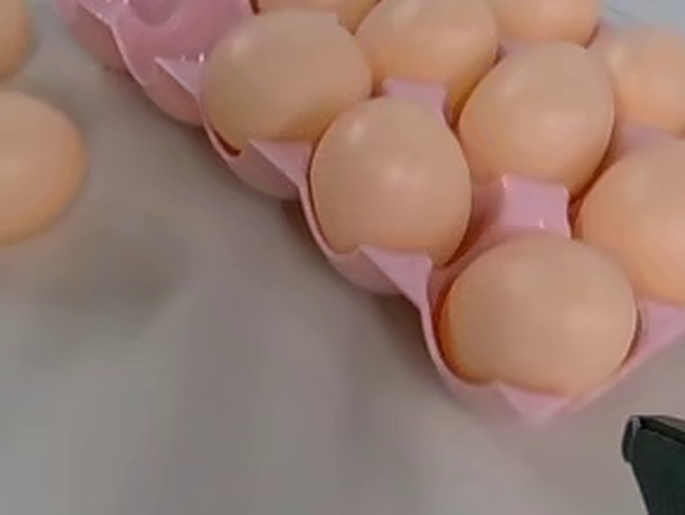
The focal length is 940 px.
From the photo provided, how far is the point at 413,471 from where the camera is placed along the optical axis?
235mm

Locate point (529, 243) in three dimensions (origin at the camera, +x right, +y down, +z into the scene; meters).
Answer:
(0.045, -0.003, 0.234)

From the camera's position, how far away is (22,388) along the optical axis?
0.776 ft

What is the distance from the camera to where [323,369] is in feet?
0.833

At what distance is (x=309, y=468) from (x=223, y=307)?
5.8 centimetres

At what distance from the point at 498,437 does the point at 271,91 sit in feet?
0.368

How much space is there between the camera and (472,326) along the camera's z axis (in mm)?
228

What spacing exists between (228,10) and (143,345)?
4.40 inches

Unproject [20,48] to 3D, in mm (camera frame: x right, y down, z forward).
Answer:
(-101, -65, 296)

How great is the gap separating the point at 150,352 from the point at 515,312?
0.318 feet

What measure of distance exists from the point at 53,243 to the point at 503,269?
0.133 metres

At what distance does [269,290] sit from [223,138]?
0.148 ft

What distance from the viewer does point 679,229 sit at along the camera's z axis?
9.68 inches

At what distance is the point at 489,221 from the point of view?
24.7 centimetres

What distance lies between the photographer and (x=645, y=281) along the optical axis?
0.812 ft

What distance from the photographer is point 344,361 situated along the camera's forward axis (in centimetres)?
25.7

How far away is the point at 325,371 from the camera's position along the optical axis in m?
0.253

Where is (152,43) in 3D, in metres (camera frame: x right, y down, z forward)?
(-0.059, -0.065, 0.295)
